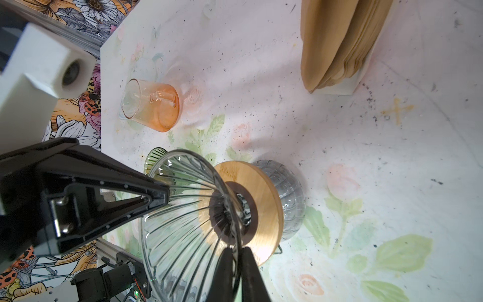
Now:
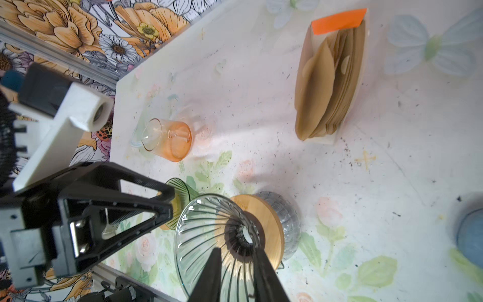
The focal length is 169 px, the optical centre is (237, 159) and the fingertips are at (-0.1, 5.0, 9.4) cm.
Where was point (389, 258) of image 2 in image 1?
[420, 237]
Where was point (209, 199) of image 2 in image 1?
[181, 160]
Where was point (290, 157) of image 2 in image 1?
[295, 116]
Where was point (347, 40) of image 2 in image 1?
out of view
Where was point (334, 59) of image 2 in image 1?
out of view
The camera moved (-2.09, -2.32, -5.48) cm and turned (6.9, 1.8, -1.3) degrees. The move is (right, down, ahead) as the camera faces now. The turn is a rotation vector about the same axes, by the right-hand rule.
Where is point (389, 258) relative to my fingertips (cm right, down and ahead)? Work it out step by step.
In image 1: (420, 237)
Lens distortion: small
Without the rotation = (420, 237) rotated by (-6.9, -1.8, 1.3) degrees = (418, 264)
Shift in x = 418 - 389 = 29 px
Pixels from centre = 418 - 237 = 181 px
Depth = (focal length * move right - pixels from centre * move ahead) / shift = (169 * (-2.09) - 181 * (-5.48)) / 29 = (-353.21 - (-991.88)) / 29 = 638.67 / 29 = 22.0 cm
Right of the camera ~ 19.9 cm
Down from the camera ~ 12.0 cm
Offset = (right, down, depth) - fingertips = (19.9, 12.0, 22.0) - (-0.1, 5.0, 9.4) = (20.0, 7.0, 12.6) cm
Would closing now pinch that exact spot? no
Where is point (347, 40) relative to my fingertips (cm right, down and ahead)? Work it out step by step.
In image 1: out of view, so can't triangulate
Depth by eye ~ 19.2 cm
Right of the camera ~ 12.6 cm
Down from the camera ~ -12.7 cm
Offset = (right, down, depth) - fingertips = (12.6, -12.7, 19.2) - (-0.1, 5.0, 9.4) = (12.7, -17.7, 9.8) cm
Would closing now pinch that exact spot? no
